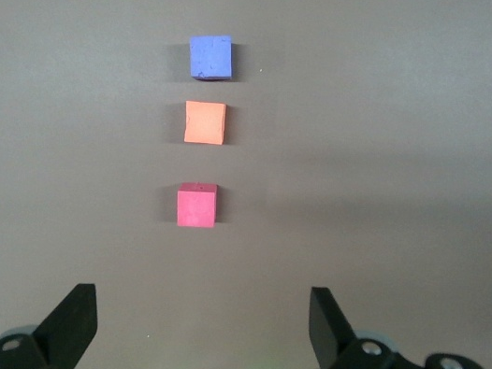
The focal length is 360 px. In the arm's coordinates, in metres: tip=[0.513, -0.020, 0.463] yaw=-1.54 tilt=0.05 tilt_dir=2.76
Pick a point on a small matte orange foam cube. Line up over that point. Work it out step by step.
Small matte orange foam cube: at (206, 117)
Going straight down, the gripper lands at: (226, 169)
Offset right in the image ≈ -0.027 m
Offset up in the image ≈ 0.090 m
Image right, in the arm's axes = (cos(yaw), sin(yaw)) = (cos(-1.54), sin(-1.54)) = (0.031, -1.000)
Image up, in the arm's axes = (-sin(yaw), cos(yaw)) = (1.000, 0.031)
Move = offset right * image right + offset up * image up = -0.027 * (0.031, -1.000) + 0.090 * (1.000, 0.031) = (0.089, 0.030) m
New position = tip + move = (0.513, -0.020) + (0.089, 0.030) = (0.602, 0.010) m
Length of the move = sqrt(0.089^2 + 0.030^2) = 0.094 m
Already lined up (within 0.02 m)? 0.094 >= 0.02, so no
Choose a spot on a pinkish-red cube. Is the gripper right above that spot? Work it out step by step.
Pinkish-red cube: at (197, 198)
Going straight down, the gripper lands at: (226, 169)
Offset right in the image ≈ -0.045 m
Offset up in the image ≈ -0.039 m
Image right, in the arm's axes = (cos(yaw), sin(yaw)) = (cos(-1.54), sin(-1.54)) = (0.031, -1.000)
Image up, in the arm's axes = (-sin(yaw), cos(yaw)) = (1.000, 0.031)
Move = offset right * image right + offset up * image up = -0.045 * (0.031, -1.000) + (-0.039) * (1.000, 0.031) = (-0.040, 0.044) m
New position = tip + move = (0.513, -0.020) + (-0.040, 0.044) = (0.473, 0.024) m
Length of the move = sqrt((-0.040)^2 + 0.044^2) = 0.059 m
Lined up (within 0.02 m)? 0.059 >= 0.02, so no
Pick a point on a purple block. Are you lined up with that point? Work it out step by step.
Purple block: at (209, 49)
Going straight down, the gripper lands at: (226, 169)
Offset right in the image ≈ -0.018 m
Offset up in the image ≈ 0.189 m
Image right, in the arm's axes = (cos(yaw), sin(yaw)) = (cos(-1.54), sin(-1.54)) = (0.031, -1.000)
Image up, in the arm's axes = (-sin(yaw), cos(yaw)) = (1.000, 0.031)
Move = offset right * image right + offset up * image up = -0.018 * (0.031, -1.000) + 0.189 * (1.000, 0.031) = (0.188, 0.024) m
New position = tip + move = (0.513, -0.020) + (0.188, 0.024) = (0.701, 0.004) m
Length of the move = sqrt(0.188^2 + 0.024^2) = 0.190 m
Lined up (within 0.02 m)? 0.190 >= 0.02, so no
